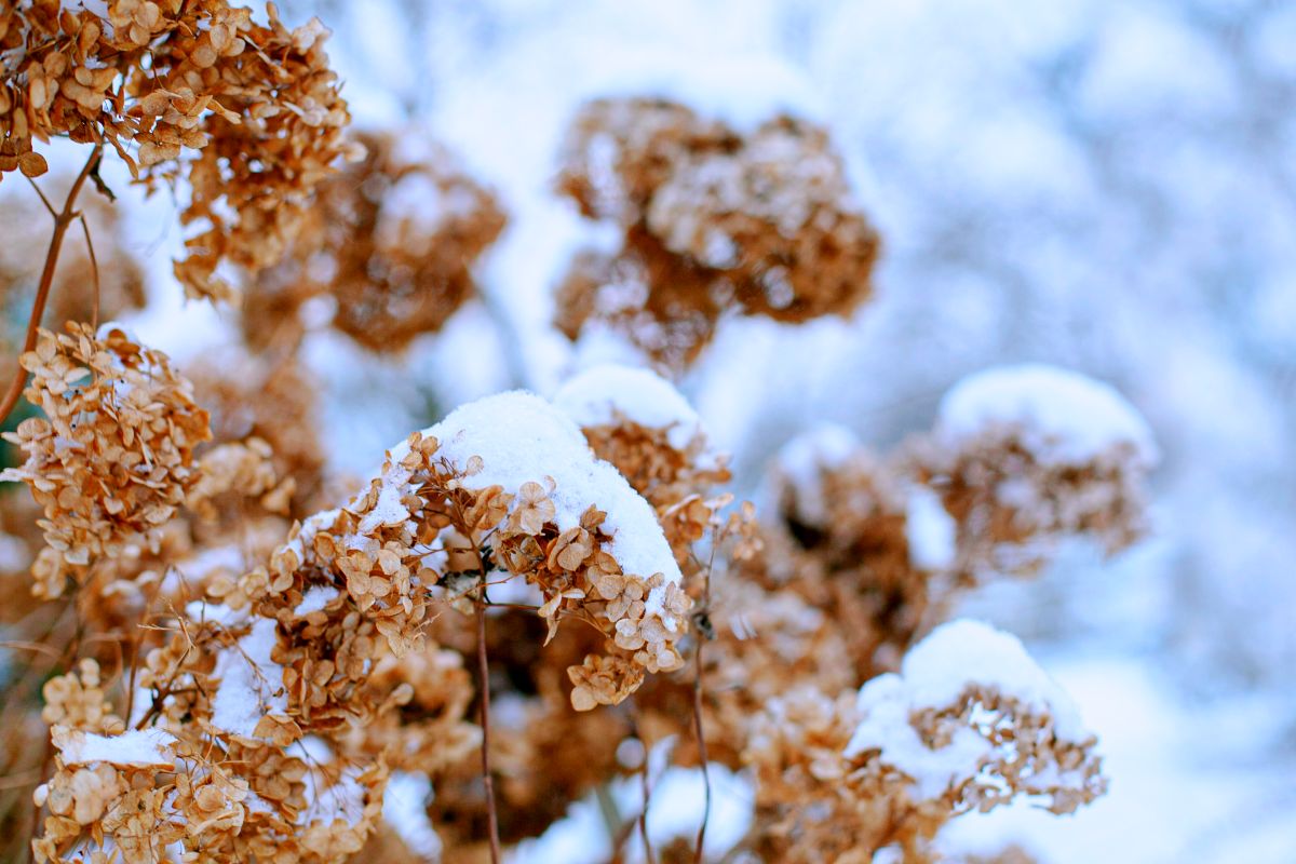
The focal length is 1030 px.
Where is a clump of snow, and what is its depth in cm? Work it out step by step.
Position in the image: (537, 457)
Edge pixels: (426, 429), (674, 556)
Size in pixels = √((674 - 426)² + (556 - 429)²) = 279 px
Actual size ≈ 9.4 cm
Distance from the camera = focal length · actual size / size in pixels = 1030 · 9.4 / 279 = 34.7 cm
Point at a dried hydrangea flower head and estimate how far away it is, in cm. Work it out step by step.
Position in the image: (504, 532)
Edge pixels: (313, 517), (679, 579)
Size in pixels = √((679 - 313)² + (579 - 517)²) = 371 px
Actual size ≈ 12.0 cm
Distance from the camera = focal length · actual size / size in pixels = 1030 · 12.0 / 371 = 33.3 cm
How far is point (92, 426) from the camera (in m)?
0.363
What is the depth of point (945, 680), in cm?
41.8
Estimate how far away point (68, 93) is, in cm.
32.3
